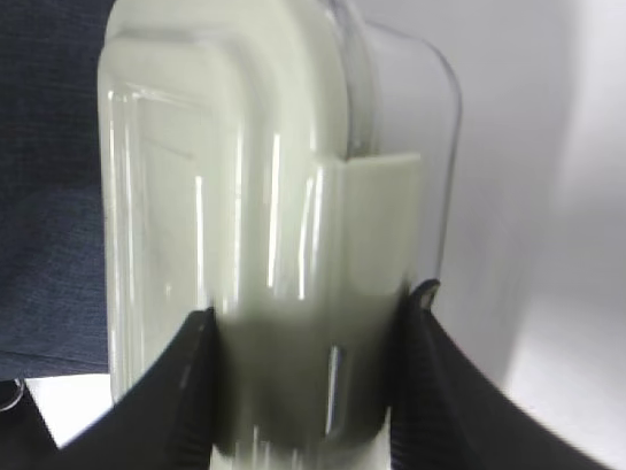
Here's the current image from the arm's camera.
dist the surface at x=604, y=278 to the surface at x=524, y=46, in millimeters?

Around 57 mm.

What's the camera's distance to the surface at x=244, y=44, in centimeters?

Around 10.3 cm.

